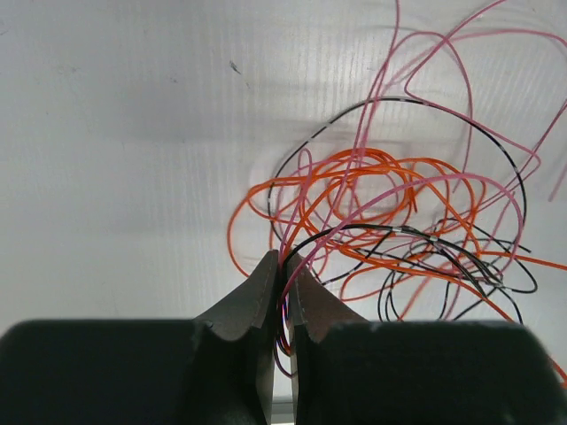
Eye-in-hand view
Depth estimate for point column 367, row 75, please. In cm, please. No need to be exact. 19 cm
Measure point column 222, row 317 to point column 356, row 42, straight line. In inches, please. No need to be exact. 6 in
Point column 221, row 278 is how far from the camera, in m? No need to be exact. 0.25 m
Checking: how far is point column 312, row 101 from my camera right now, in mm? 193 mm
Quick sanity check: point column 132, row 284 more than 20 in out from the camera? no
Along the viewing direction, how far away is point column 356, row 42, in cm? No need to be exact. 18 cm
